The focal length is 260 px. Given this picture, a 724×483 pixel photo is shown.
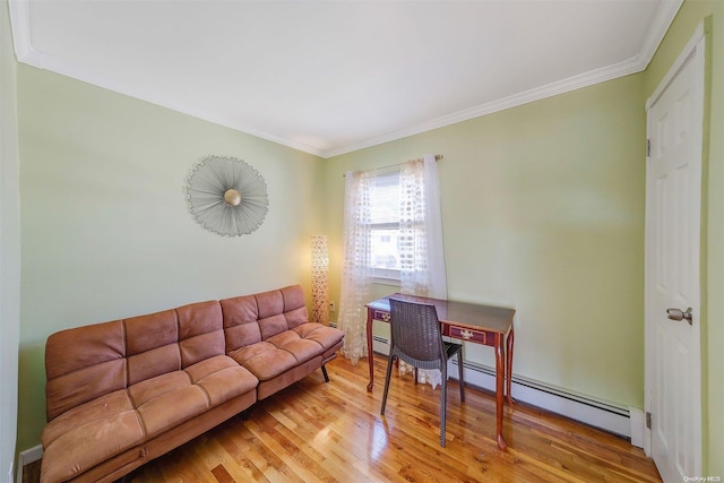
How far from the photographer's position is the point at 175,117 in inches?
84.9

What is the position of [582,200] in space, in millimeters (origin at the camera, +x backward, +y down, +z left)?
(-1841, -294, -1587)

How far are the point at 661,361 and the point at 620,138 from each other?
1392mm

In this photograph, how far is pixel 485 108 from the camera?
7.24 feet

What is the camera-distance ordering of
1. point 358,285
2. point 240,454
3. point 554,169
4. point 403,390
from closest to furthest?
point 240,454
point 554,169
point 403,390
point 358,285

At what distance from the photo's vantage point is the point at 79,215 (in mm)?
1729

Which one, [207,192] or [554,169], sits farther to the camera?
[207,192]

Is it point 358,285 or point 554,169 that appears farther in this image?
point 358,285

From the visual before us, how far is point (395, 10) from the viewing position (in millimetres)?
1294

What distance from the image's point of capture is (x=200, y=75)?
1809 mm

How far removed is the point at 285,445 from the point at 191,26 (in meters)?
2.57

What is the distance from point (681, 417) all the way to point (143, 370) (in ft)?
9.91

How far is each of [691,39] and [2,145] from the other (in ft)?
9.59

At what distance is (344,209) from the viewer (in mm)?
3168

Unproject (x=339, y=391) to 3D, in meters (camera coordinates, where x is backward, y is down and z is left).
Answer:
(-2.27, 1.34, 0.20)

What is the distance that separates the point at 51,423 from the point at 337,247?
2553 mm

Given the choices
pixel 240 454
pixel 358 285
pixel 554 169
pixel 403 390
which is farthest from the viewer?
pixel 358 285

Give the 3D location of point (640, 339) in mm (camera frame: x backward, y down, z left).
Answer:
(-1661, 641, -1815)

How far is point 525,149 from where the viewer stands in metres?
2.06

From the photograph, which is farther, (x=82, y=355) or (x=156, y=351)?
(x=156, y=351)

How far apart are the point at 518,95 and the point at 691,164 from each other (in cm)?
127

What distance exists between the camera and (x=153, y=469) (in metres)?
1.50

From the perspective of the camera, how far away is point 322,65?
171cm
